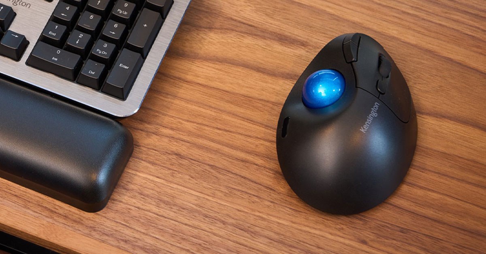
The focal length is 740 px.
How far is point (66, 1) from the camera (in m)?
0.56
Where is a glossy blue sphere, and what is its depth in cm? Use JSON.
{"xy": [322, 88], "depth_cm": 52.1}
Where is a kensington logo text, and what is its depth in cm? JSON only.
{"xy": [371, 118], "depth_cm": 51.0}
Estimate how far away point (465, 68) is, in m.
0.59
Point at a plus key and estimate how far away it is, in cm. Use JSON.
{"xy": [145, 32], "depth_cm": 55.3}
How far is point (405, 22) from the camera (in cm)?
60.8
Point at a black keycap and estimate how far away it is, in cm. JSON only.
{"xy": [55, 60], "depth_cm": 53.9}
